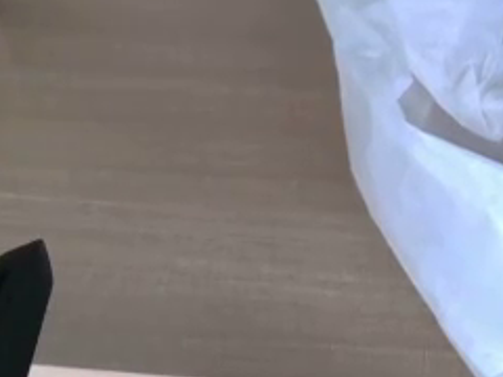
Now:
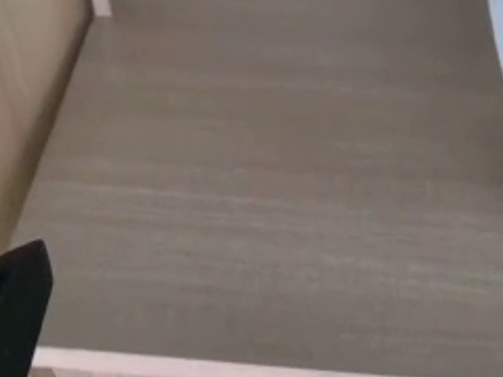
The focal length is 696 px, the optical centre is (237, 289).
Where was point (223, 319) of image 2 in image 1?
[65, 323]
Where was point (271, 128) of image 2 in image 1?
[142, 131]
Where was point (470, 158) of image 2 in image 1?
[340, 158]
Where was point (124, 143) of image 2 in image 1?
out of view
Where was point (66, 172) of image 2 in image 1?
out of view
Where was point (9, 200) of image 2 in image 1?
out of view
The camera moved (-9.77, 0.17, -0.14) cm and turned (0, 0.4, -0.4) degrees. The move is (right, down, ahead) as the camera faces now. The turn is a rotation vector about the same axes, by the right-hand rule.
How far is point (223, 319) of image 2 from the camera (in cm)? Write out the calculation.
Match in image 1: (65, 323)
Lens distortion: small
Corrected for the turn = (65, 323) rotated by (0, -0.4, 0.4) degrees = (60, 322)
Disparity in x = 60 - 223 = -163 px
Pixels from centre = 60 - 237 = -177 px
Depth = (focal length × move right - pixels from centre × move ahead) / disparity = (696 × (-9.77) - (-177) × (-0.14)) / (-163) = (-6799.92 - 24.78) / (-163) = -6824.7 / (-163) = 41.9 cm
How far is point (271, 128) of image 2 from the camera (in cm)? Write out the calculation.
Match in image 1: (142, 131)
Lens distortion: small
Corrected for the turn = (142, 131) rotated by (0, -0.4, 0.4) degrees = (138, 130)
Disparity in x = 138 - 271 = -133 px
Pixels from centre = 138 - 237 = -99 px
Depth = (focal length × move right - pixels from centre × move ahead) / disparity = (696 × (-9.77) - (-99) × (-0.14)) / (-133) = (-6799.92 - 13.86) / (-133) = -6813.78 / (-133) = 51.2 cm
